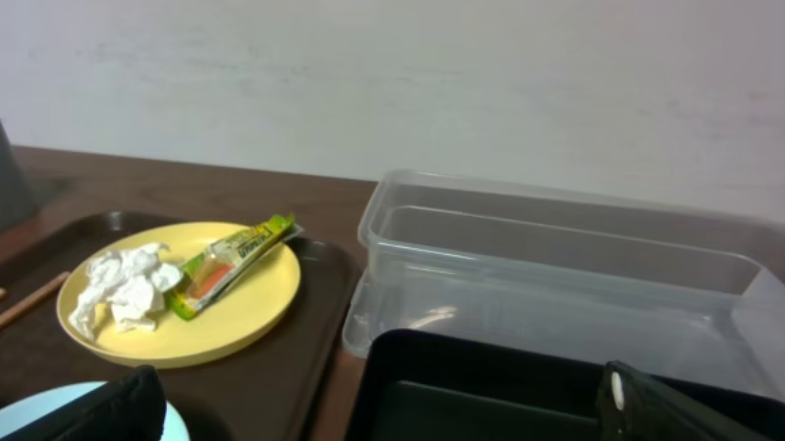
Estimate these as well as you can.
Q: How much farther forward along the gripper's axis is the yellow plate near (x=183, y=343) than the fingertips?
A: 7.4in
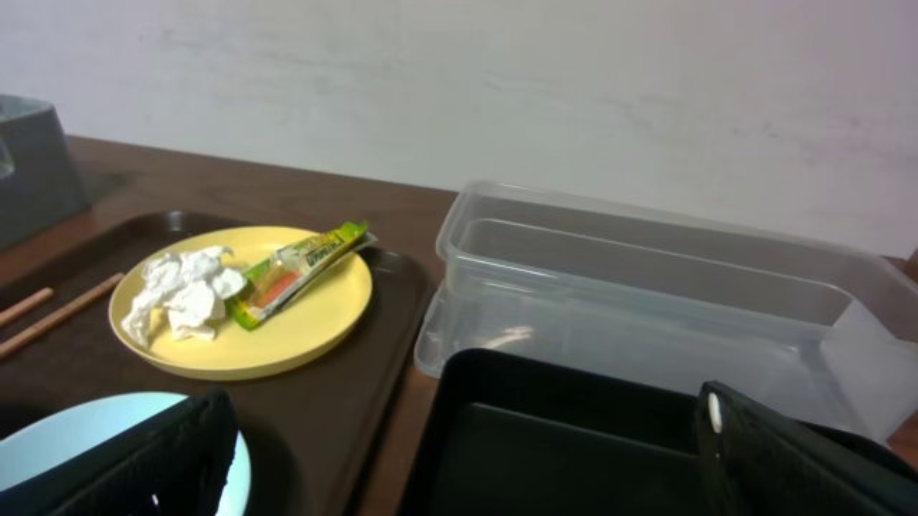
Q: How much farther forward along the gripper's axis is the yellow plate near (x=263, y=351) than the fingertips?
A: 7.5in
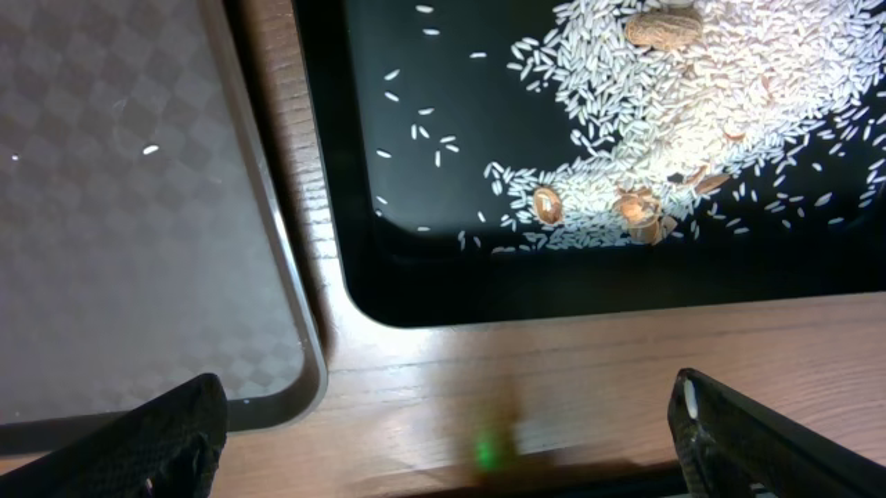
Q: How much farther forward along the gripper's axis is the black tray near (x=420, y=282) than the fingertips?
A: 4.6in
